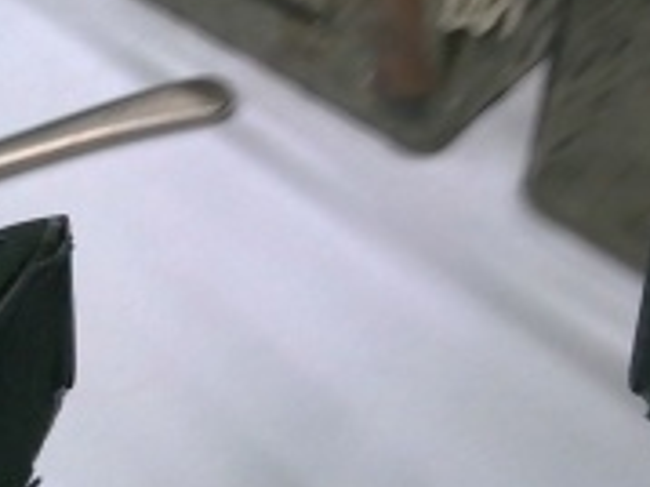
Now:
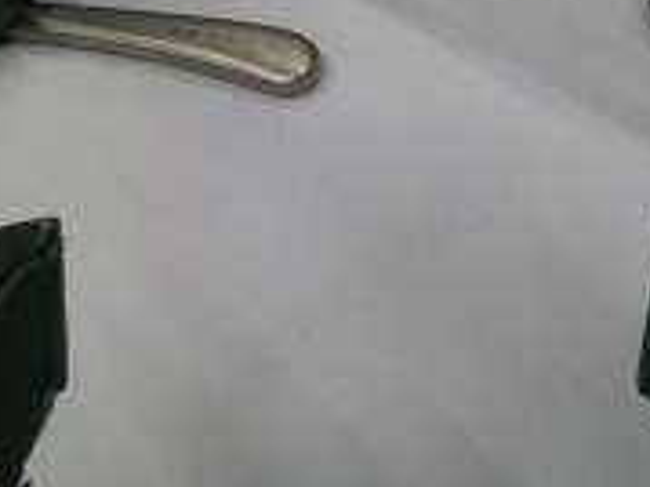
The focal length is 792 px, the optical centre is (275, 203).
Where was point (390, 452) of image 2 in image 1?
out of view
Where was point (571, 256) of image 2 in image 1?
[446, 443]
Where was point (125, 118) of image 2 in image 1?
hidden
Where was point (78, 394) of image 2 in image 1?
out of view
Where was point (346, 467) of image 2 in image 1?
out of view
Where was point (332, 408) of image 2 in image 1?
out of view
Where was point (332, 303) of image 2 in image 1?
out of view
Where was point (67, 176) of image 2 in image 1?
out of view
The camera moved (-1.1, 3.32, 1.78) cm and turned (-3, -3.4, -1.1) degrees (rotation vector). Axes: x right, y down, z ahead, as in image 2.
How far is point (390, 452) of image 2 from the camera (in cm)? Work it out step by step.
Same point in image 1: out of view, so can't triangulate
Depth: about 13.1 cm
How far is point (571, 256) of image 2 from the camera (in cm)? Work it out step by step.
Same point in image 1: (446, 443)
Lens distortion: small
Corrected for the turn = (446, 443) rotated by (3, 3.4, 1.1) degrees = (489, 405)
Disparity in y = 405 - 256 = 149 px
Pixels from centre = 405 - 203 = 202 px
Depth = (focal length * move down - pixels from centre * move ahead) / disparity = (792 * 3.32 - 202 * 1.78) / 149 = (2629.44 - 359.56) / 149 = 2269.88 / 149 = 15.2 cm
